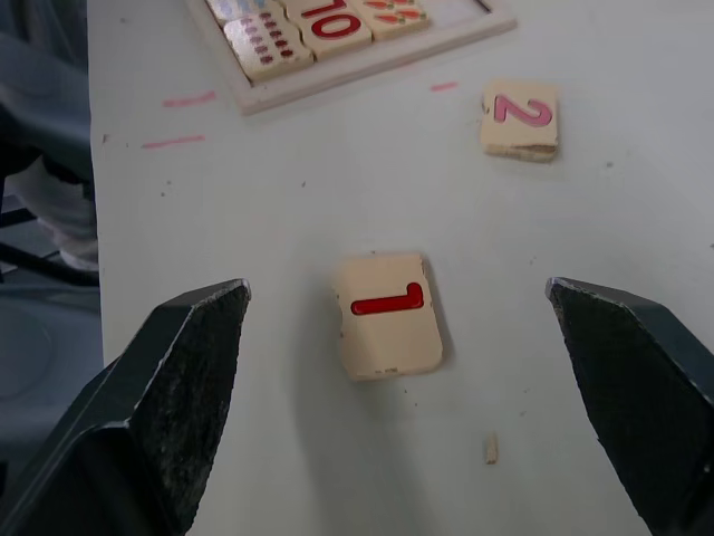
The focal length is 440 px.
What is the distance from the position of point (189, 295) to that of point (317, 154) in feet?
0.287

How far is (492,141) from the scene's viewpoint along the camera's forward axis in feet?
0.509

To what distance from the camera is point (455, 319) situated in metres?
0.127

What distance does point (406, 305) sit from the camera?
12.5cm

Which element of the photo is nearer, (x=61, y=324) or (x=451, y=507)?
(x=451, y=507)

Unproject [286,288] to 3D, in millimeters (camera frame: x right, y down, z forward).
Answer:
(-21, 7, 131)

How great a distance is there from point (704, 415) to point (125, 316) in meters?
0.134

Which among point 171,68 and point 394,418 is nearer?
point 394,418

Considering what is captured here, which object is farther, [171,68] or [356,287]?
[171,68]

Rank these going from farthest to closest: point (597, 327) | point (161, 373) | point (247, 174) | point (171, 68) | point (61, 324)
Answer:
point (61, 324), point (171, 68), point (247, 174), point (597, 327), point (161, 373)

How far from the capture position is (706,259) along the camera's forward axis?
0.446 ft

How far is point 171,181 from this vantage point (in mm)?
150

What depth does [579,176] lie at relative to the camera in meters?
0.152

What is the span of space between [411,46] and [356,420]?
5.90 inches

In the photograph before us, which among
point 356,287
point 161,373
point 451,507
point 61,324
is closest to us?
point 161,373

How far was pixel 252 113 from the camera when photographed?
166 mm

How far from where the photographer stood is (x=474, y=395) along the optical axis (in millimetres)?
116

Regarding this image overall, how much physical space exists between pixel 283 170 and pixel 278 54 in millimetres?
55

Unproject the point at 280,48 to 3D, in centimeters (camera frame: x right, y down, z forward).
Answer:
(-3.0, -8.7, 17.5)

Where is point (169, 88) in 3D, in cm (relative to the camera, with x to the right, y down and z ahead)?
(-7.4, -7.0, 17.2)

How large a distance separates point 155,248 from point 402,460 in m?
0.097

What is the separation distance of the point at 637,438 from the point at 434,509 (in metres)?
0.052

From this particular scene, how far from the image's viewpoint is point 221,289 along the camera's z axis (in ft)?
0.297
